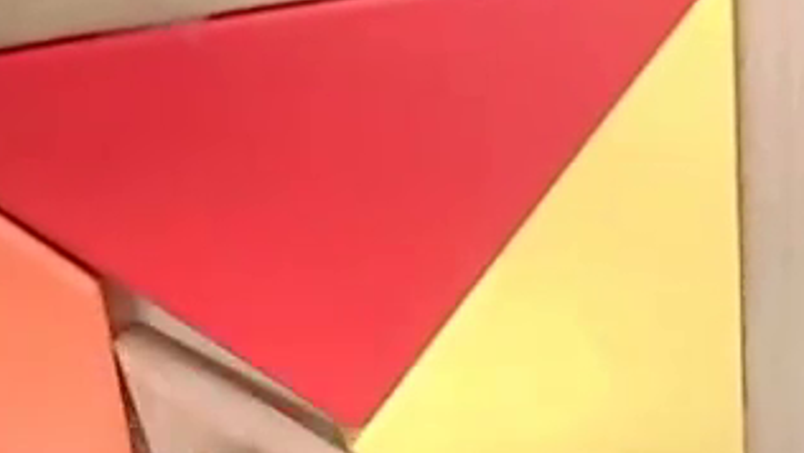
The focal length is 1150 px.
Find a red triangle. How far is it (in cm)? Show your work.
Location: (301, 174)
Edge pixels: (281, 9), (349, 426)
Apparent size = √((349 - 281)² + (426 - 9)²) = 423 px
Physical size ≈ 4.9 cm
Depth = focal length × physical size / apparent size = 1150 × 4.9 / 423 = 13.3 cm
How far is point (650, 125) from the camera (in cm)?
13.4
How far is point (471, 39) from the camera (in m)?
0.128
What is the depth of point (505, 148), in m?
0.132
